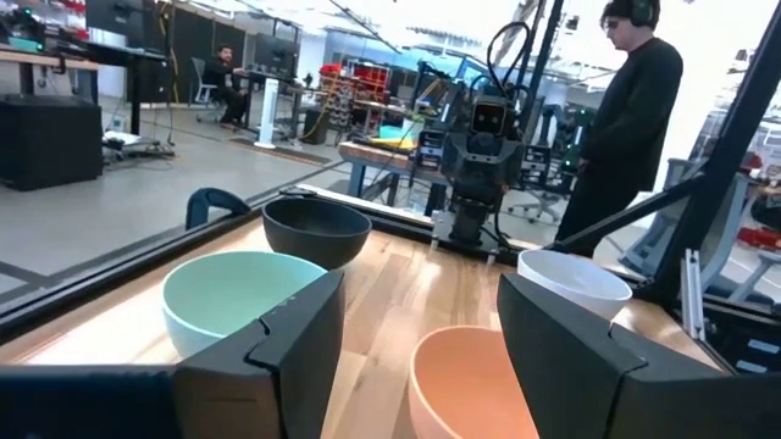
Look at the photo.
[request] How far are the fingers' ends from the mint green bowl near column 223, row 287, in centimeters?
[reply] 32.7 cm
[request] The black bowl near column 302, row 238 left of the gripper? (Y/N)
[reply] Y
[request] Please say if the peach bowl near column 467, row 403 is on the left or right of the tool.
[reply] Right
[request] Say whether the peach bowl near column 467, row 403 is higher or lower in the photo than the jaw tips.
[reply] Lower
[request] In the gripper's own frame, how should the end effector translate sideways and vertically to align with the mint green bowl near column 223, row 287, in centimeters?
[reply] 17.6 cm left, 13.4 cm down
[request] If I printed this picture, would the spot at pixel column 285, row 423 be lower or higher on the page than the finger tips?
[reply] Lower
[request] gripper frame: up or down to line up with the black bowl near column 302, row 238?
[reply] Down
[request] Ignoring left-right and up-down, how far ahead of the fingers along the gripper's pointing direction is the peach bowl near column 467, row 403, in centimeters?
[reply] 16.7 cm
